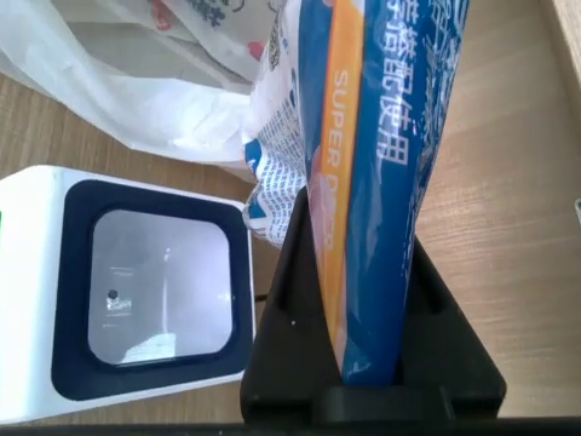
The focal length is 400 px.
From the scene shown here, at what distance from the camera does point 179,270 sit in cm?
17.9

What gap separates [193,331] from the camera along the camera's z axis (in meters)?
0.176

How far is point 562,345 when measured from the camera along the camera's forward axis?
11.16 inches

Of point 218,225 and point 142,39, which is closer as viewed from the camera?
point 218,225

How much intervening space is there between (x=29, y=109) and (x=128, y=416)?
16.6 centimetres

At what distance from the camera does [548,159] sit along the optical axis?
0.301 meters

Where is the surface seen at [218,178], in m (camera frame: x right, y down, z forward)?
(-0.053, -0.029, 0.293)

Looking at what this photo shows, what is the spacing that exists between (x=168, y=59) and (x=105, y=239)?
0.167 metres

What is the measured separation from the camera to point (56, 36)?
0.160 m

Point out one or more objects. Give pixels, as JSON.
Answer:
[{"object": "blue packet", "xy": [375, 182]}]

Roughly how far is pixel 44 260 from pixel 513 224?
33.9 centimetres

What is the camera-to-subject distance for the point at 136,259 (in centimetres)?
16.5

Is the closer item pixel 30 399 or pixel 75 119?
pixel 30 399

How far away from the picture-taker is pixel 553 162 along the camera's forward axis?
0.297 meters

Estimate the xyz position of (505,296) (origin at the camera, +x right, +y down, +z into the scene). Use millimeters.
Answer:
(186, 68, 331)

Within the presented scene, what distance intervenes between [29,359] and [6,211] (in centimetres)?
6.0

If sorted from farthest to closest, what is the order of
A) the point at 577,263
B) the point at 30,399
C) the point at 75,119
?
the point at 577,263
the point at 75,119
the point at 30,399

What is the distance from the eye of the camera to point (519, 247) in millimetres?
324
